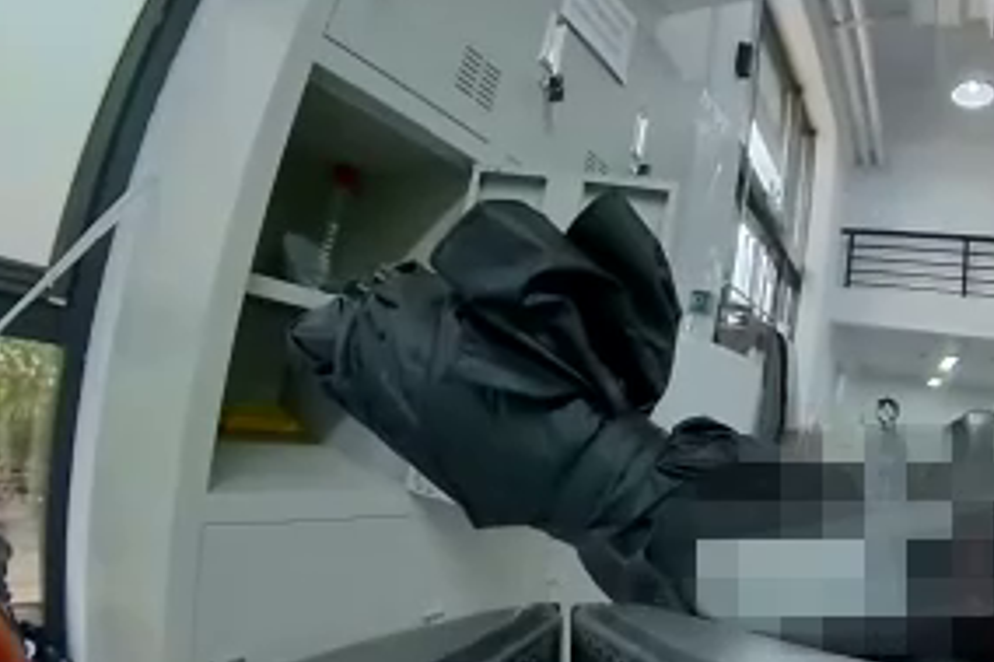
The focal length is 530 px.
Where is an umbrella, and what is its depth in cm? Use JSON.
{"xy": [526, 362], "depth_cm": 17.6}
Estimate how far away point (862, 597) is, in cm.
11.6
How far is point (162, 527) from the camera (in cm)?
39.7
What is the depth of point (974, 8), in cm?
362.6
